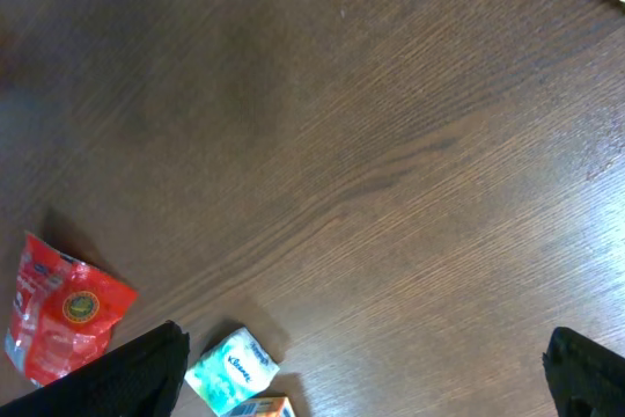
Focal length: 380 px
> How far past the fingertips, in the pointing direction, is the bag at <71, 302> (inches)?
7.9
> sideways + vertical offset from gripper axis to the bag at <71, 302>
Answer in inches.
10.7 to the left / 5.9 down
